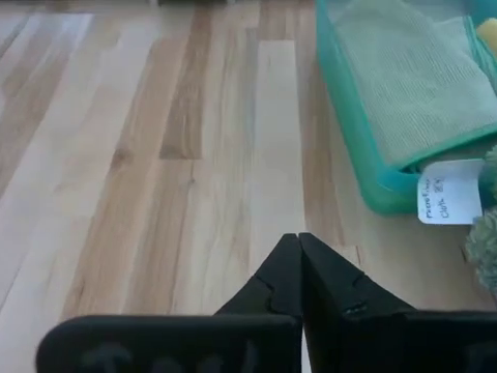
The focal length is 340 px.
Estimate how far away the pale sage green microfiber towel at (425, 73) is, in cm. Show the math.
Physical size ≈ 9.0 cm
Endpoints: (360, 97), (474, 56)
Apparent size = √((474 − 360)² + (97 − 56)²) = 121 px
Depth = focal length × physical size / apparent size = 340 × 9.0 / 121 = 25.3 cm
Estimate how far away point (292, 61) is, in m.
0.38
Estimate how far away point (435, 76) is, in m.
0.25
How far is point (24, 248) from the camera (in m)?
0.26
